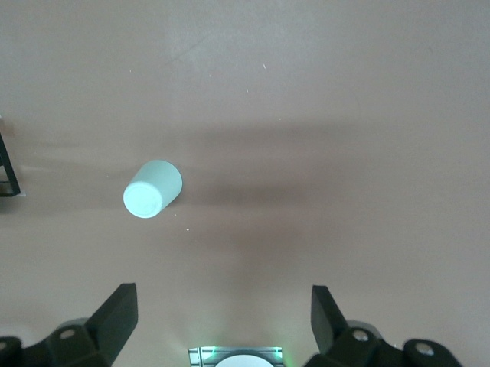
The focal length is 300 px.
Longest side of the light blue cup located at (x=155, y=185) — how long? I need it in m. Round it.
0.10 meters
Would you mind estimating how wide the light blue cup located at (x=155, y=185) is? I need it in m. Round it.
0.06 meters
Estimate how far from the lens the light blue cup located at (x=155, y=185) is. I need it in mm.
416 millimeters
